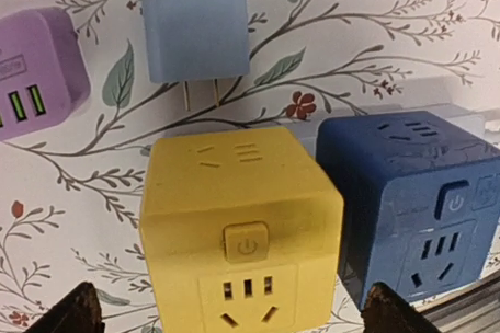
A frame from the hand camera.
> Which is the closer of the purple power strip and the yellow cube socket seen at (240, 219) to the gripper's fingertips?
The yellow cube socket
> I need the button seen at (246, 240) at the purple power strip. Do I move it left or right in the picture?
Left
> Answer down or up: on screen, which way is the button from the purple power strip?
Down
